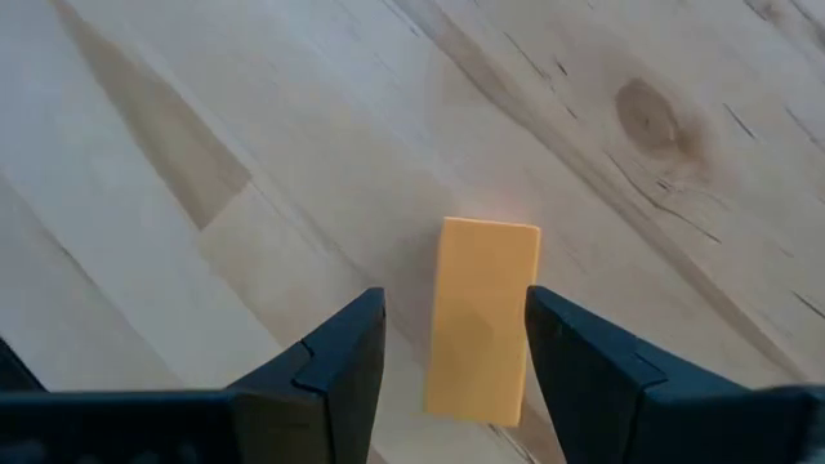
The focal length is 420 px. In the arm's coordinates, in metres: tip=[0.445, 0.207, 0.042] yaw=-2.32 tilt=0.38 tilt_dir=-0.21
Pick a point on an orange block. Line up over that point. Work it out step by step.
Orange block: at (487, 250)
Spot straight below the gripper: (466, 293)
Error right in the picture ≈ 0.007 m
Error up in the picture ≈ 0.013 m
Picture right, in the arm's axes = (cos(yaw), sin(yaw)) = (cos(-2.32), sin(-2.32)) = (-0.681, -0.732)
Picture up, in the arm's axes = (-sin(yaw), cos(yaw)) = (0.732, -0.681)
Move = error right × picture right + error up × picture up = 0.007 × (-0.681, -0.732) + 0.013 × (0.732, -0.681) = (0.005, -0.014) m
Target = tip + move = (0.445, 0.207) + (0.005, -0.014) = (0.450, 0.193) m
Distance to move = √(0.005² + (-0.014)²) = 0.015 m
Lined up to begin with (within 0.02 m)? 0.015 < 0.02, so yes
